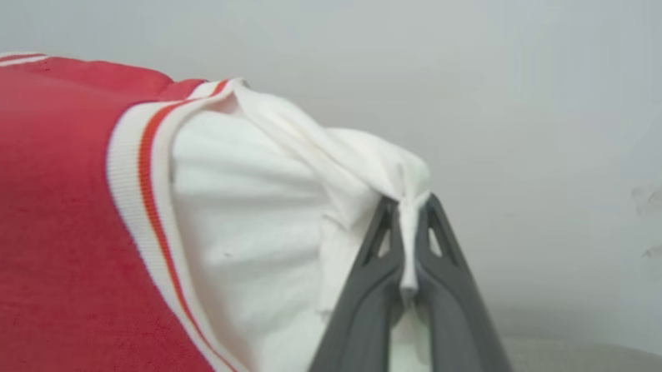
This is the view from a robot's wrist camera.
Can you tell how far the spot at pixel column 451, row 20 is from the camera? (in meters) No need to be exact. 0.40
Given the white wall @ column 624, row 53 and the spot at pixel column 573, row 186, return the one closer to the camera. white wall @ column 624, row 53
Taking 0.2 meters as the threshold, is the spot at pixel column 491, row 34 beyond it from the camera? Yep.
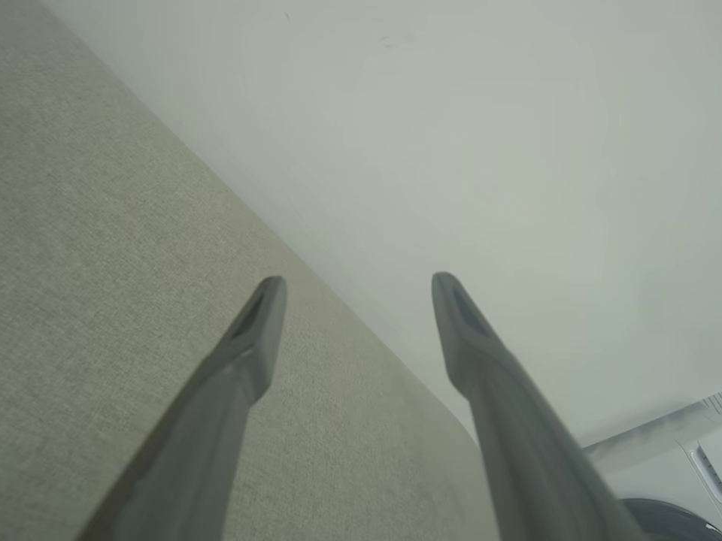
Can you tell how far the spot at pixel column 96, row 140 is from the camera? (in meters) No need to be exact. 0.29
Given the spot at pixel column 627, row 41 and the spot at pixel column 591, row 278, return the one closer to the camera. spot at pixel column 627, row 41
Taking 0.09 meters as the threshold, is the spot at pixel column 67, row 403 beyond it from the camera? Yep.
